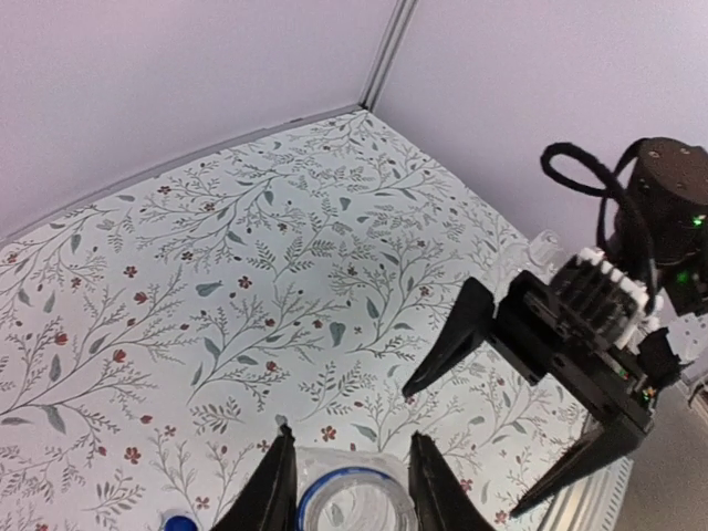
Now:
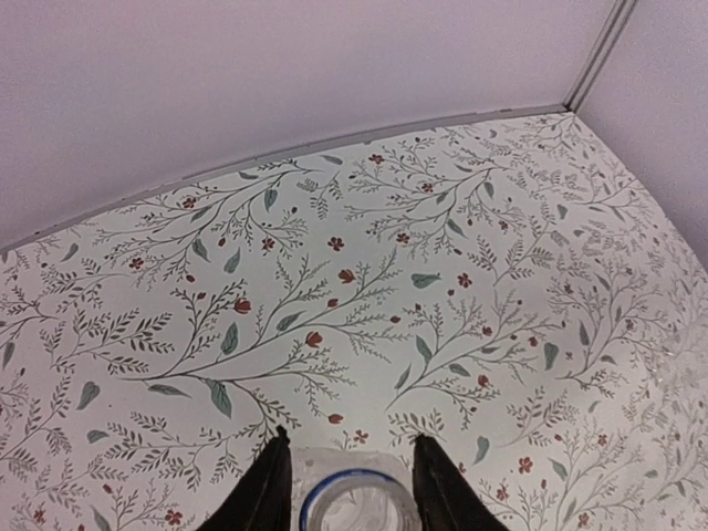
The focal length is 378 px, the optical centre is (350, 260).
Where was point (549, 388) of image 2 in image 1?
[340, 362]
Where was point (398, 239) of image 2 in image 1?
[183, 257]
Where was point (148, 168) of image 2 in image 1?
out of view
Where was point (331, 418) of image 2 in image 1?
[143, 419]
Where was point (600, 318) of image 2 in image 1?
[389, 291]
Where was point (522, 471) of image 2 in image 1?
[327, 439]
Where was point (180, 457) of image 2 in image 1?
[35, 476]
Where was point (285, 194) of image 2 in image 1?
[87, 236]
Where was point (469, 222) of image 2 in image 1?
[248, 231]
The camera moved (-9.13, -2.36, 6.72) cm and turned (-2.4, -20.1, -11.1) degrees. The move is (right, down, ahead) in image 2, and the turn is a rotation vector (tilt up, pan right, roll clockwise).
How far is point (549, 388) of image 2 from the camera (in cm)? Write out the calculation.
In image 1: (340, 362)
Lens distortion: too large to triangulate
Depth ≈ 33.4 cm
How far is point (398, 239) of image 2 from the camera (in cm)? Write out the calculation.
In image 1: (183, 257)
Lens distortion: too large to triangulate
Depth ≈ 40.9 cm
